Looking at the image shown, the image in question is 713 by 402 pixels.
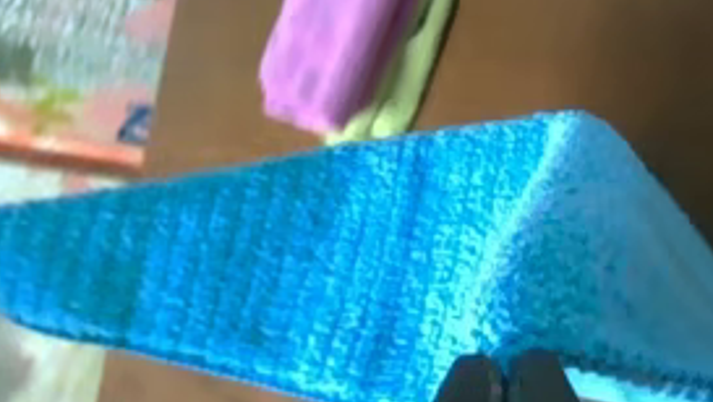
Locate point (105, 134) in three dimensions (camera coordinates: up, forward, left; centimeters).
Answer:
(9.3, 119.1, 32.6)

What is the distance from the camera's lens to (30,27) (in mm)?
1129

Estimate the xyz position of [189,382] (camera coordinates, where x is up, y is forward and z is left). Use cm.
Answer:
(-15.5, 79.2, 14.0)

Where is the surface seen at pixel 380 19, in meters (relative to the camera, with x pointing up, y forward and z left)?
(0.117, 0.539, -0.016)

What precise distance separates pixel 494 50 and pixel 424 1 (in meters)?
0.07

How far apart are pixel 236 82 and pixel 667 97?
1.592ft

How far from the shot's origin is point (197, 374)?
0.79 meters

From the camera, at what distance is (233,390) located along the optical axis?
727mm

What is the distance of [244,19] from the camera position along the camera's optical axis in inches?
32.14

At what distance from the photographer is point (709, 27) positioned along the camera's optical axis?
1.267ft

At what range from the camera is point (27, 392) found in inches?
46.84

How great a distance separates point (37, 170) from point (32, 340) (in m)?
0.22

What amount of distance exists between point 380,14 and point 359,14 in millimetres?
14

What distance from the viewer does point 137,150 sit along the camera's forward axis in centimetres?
121.3

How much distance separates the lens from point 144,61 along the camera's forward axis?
1.20 metres

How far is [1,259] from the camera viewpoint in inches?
9.28
